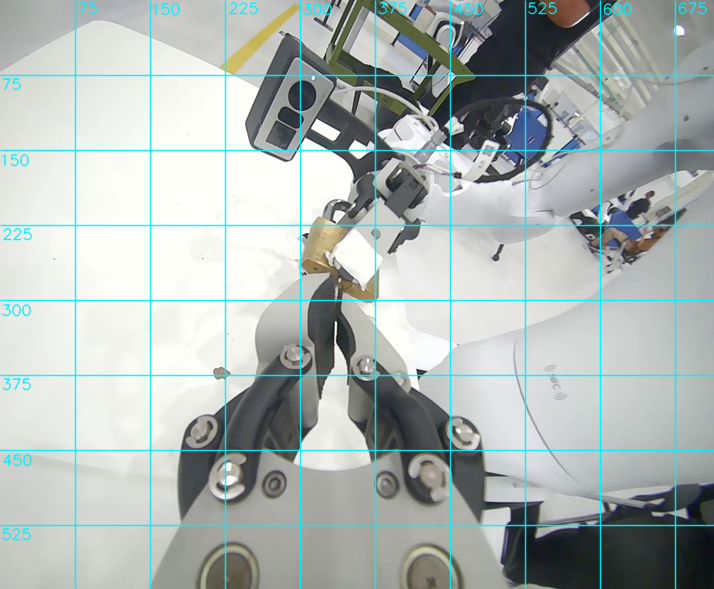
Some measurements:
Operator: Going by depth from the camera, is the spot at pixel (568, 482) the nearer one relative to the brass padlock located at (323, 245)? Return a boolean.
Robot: False
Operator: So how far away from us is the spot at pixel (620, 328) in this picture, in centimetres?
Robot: 24.9
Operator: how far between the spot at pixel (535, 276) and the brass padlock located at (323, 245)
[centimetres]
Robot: 335.7
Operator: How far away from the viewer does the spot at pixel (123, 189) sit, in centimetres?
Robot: 27.7
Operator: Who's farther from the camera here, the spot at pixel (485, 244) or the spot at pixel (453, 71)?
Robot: spot at pixel (485, 244)
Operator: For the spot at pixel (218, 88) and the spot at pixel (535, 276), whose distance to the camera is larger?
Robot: spot at pixel (535, 276)
